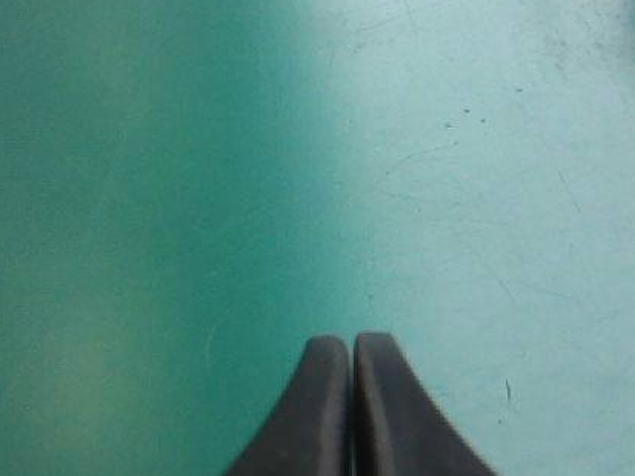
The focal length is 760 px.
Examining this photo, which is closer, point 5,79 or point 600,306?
point 600,306

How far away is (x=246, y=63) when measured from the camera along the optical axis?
41.1 cm

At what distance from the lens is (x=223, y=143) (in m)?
0.375

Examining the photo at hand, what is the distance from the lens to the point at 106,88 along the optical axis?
1.355 feet

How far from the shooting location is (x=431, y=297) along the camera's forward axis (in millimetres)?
304

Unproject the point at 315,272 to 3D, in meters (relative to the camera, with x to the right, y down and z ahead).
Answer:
(-0.001, 0.014, 0.319)

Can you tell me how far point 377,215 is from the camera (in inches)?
13.13

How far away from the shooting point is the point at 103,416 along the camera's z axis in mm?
291

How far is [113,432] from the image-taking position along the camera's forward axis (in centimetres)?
28.7

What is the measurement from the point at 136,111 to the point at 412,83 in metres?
0.145

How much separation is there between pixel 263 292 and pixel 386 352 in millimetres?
209

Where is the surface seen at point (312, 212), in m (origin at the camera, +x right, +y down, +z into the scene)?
(-0.002, -0.011, 0.339)

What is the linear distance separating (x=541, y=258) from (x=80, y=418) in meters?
0.189

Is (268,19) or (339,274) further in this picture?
(268,19)

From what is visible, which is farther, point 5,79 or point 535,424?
point 5,79

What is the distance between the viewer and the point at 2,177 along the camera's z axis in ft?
1.242

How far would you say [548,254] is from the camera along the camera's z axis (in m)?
0.310

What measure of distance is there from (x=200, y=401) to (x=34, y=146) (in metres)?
0.178

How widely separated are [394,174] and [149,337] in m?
0.129

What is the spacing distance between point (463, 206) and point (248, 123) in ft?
0.391

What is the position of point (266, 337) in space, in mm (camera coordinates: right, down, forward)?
(-20, 39, 303)
